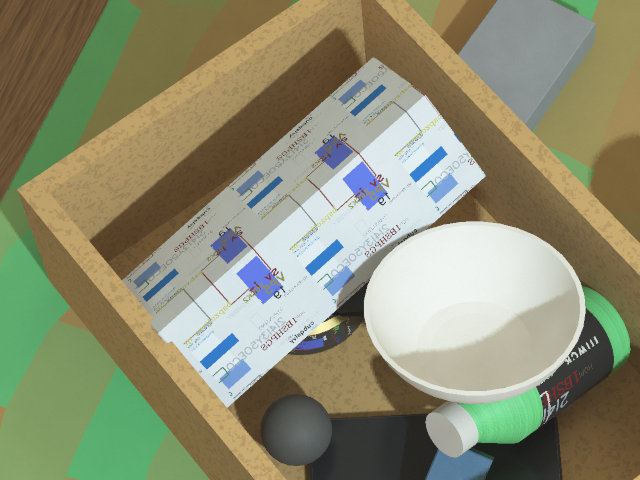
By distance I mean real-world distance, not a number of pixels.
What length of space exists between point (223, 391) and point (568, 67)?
0.338 m

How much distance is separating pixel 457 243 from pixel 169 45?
30.0 cm

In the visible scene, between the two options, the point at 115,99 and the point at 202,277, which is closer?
the point at 202,277

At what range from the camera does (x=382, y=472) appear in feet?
4.578

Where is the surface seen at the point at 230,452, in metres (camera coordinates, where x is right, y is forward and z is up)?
(-0.050, 1.294, -0.118)

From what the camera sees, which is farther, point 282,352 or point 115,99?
point 115,99

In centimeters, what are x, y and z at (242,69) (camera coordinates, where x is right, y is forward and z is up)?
(-4.7, 141.6, 10.4)

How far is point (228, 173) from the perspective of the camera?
1.501 meters

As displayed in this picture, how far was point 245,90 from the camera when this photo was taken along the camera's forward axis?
1437 millimetres

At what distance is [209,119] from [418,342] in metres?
0.201

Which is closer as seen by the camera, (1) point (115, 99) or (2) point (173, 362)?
(2) point (173, 362)

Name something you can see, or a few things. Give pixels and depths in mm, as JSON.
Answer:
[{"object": "ball", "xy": [296, 430], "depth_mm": 1369}]

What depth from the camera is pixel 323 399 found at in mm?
1429

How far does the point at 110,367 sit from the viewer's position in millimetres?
1452

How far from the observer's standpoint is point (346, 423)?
141.2 centimetres

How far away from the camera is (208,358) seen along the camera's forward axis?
4.391ft

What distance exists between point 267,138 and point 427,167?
18.1cm

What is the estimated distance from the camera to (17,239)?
1499 mm
